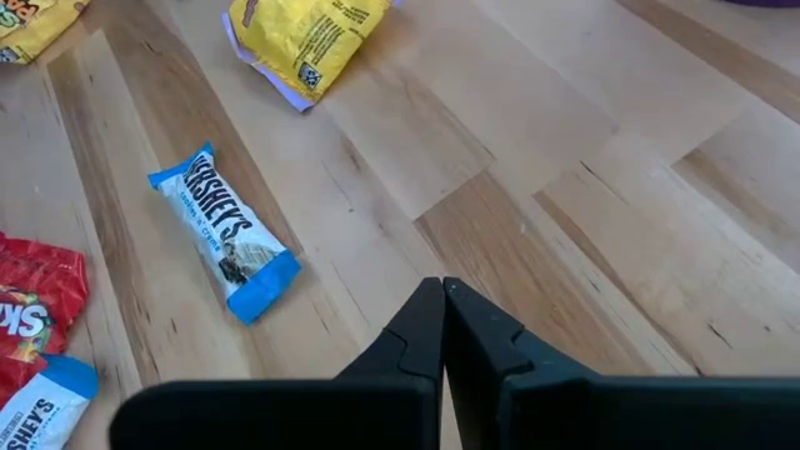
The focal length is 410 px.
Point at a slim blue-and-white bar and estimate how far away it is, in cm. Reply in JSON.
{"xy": [228, 231], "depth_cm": 16.8}
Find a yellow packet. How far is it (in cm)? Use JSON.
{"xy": [306, 31], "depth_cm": 19.9}
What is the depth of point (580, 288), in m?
0.144
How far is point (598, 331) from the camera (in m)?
0.138
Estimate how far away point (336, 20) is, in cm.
19.7
